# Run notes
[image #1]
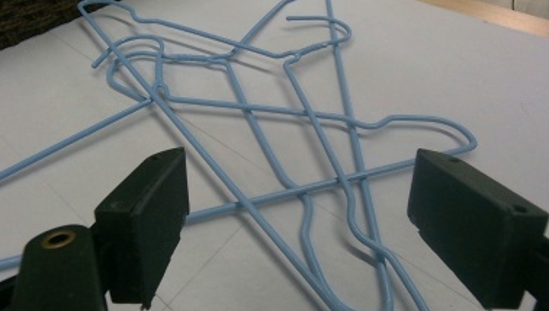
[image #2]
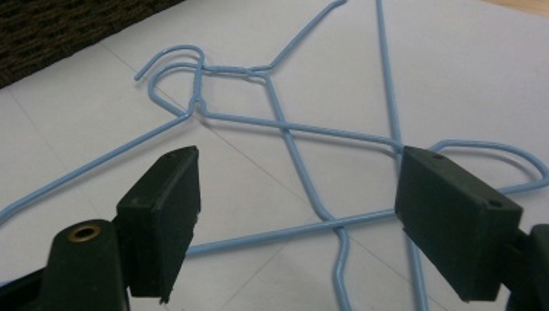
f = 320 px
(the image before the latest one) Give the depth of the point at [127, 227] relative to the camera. The camera is 6.5 cm from the point at [127, 227].
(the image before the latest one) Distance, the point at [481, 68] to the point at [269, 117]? roughly 19.8 cm
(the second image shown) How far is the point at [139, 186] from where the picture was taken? I'd estimate 7.6 cm.
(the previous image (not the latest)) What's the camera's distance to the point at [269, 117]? That's 23.5 cm.
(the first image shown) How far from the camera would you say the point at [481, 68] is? Around 28.0 cm.
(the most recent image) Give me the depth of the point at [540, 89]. It's about 23.8 cm away.
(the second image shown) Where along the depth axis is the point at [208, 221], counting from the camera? Looks like 18.6 cm.
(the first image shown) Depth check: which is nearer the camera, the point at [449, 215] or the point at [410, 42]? The point at [449, 215] is the nearer one.
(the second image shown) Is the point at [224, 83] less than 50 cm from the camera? Yes
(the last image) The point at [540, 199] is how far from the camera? Estimated at 18.1 cm.
